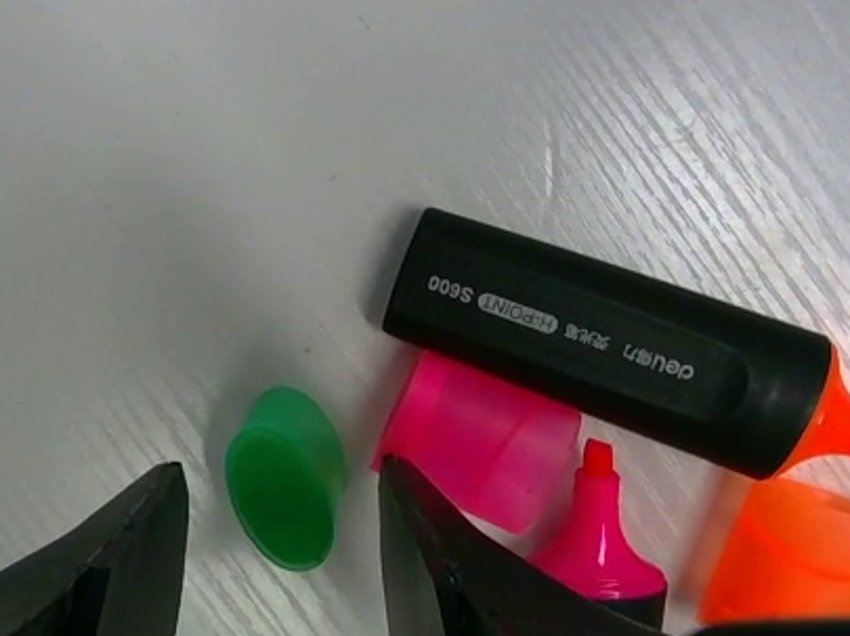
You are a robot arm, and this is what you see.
Query: Relative to where the hand is now, is the orange cap at pixel [806, 553] left or right?
A) left B) right
Result: B
Query: In which lateral direction, left or right, does the pink highlighter at pixel [588, 555] sit relative to the gripper?
A) right B) left
Result: A
Query: Straight-line distance, gripper fingertips to the green cap at pixel [286, 469] in mm?
Result: 6 mm
Query: Tell me how far into the scene the orange cap at pixel [806, 553] sits, measured from the camera.
A) 73 mm B) 146 mm
Result: B
